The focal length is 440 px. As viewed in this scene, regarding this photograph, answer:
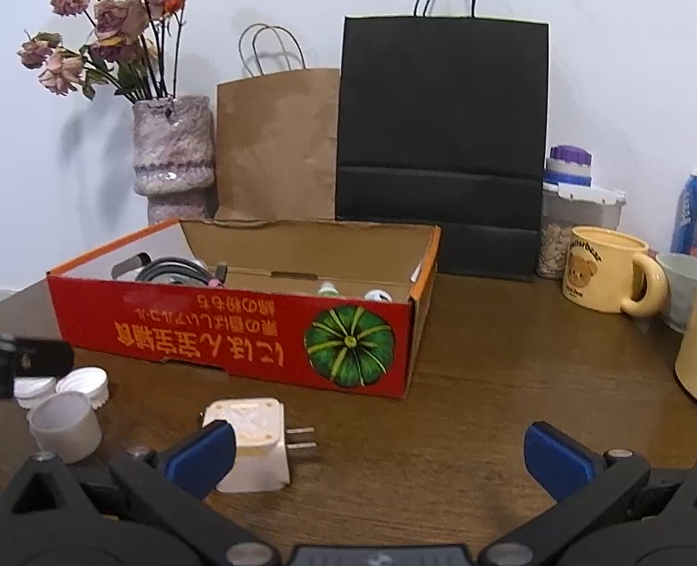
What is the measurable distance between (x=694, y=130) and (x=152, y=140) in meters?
0.817

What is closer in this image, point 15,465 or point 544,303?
point 15,465

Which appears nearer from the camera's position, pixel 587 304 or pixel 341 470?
pixel 341 470

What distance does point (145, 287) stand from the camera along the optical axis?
306 millimetres

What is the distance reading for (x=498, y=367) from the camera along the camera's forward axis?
12.90 inches

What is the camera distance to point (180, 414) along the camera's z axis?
0.272 meters

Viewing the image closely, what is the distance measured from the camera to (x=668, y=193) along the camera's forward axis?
53.9cm

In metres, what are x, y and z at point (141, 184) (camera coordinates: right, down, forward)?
(-0.320, -0.156, 0.619)

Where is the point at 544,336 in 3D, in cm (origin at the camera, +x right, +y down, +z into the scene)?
(18.0, 4.7, 37.9)

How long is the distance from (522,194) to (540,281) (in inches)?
4.47

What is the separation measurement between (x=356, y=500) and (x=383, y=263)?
12.72 inches

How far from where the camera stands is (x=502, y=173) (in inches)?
19.55

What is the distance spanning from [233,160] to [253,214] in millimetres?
93

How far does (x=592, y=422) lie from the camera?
0.252 metres

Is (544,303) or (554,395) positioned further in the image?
(544,303)

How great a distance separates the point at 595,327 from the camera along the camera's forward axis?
0.391 m

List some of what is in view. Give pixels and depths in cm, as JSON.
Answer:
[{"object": "white plug", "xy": [254, 444], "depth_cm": 19.9}]

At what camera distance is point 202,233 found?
0.544m
